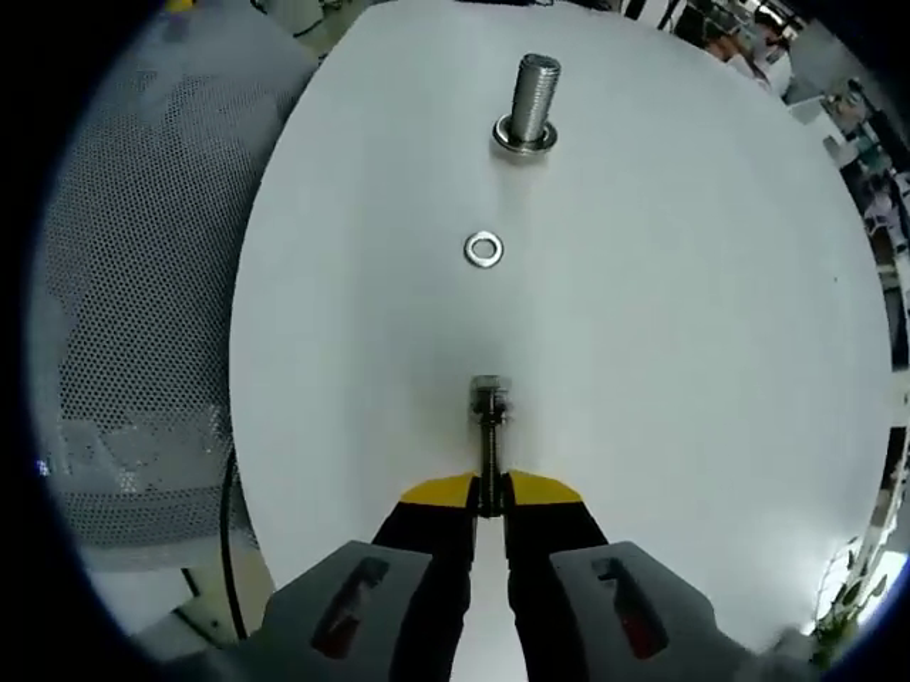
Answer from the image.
* **camera proximity the threaded stud vs the white table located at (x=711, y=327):** The threaded stud.
* **the washer physical width:** 0.019 metres.
* **the washer depth:** 0.144 metres.
* **lens-to-bolt distance:** 0.126 metres.
